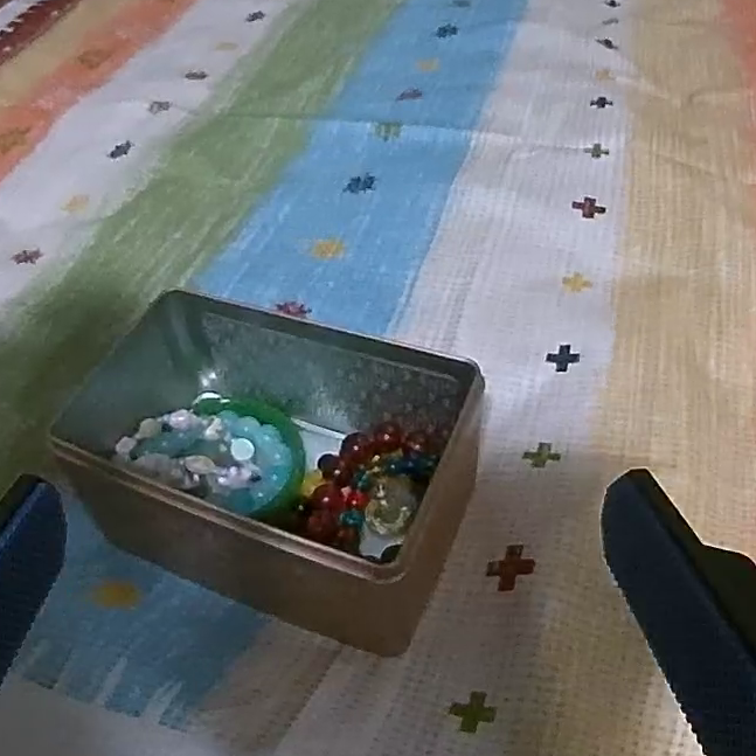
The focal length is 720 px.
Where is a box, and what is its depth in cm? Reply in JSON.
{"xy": [337, 382], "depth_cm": 29.8}
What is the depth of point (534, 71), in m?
0.529
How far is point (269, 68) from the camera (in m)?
0.578
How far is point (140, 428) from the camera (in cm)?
30.1
